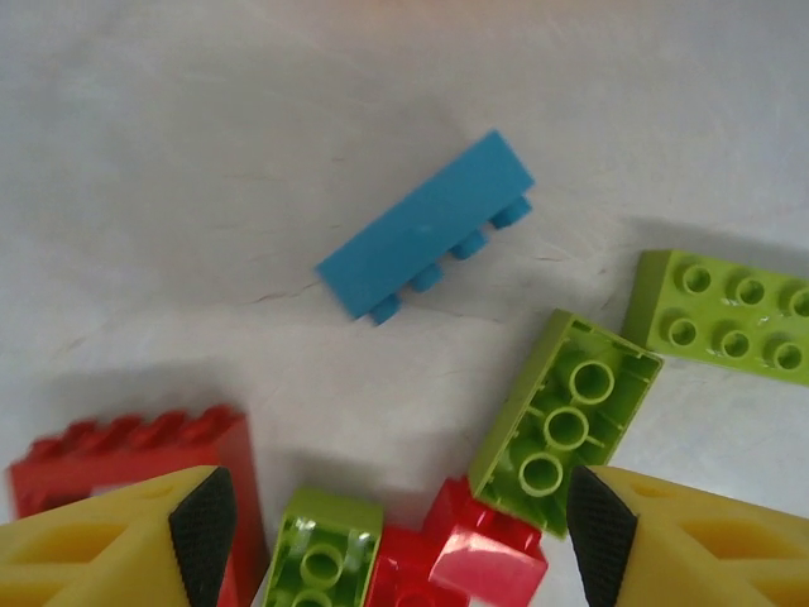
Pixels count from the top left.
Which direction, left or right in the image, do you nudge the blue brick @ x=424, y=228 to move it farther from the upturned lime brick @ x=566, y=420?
Left
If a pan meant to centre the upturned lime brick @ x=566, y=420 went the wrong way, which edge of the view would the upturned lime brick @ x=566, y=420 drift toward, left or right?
Right
